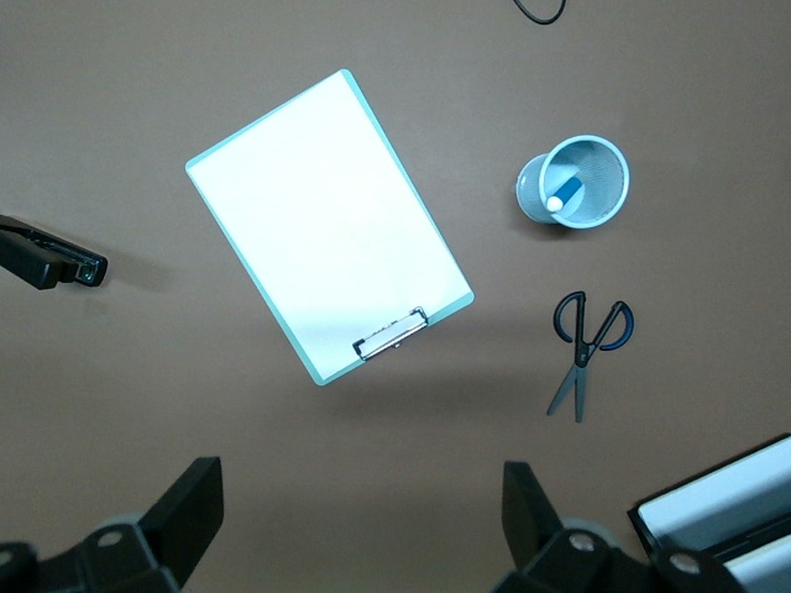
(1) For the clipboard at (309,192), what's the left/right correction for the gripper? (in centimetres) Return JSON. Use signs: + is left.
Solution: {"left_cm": 8.9}
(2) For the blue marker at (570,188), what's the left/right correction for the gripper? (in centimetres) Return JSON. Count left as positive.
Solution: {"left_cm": -19.3}
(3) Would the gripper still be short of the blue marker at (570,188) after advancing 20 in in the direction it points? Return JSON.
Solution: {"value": false}
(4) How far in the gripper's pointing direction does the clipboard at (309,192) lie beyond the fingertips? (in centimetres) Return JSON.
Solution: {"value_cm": 41.5}
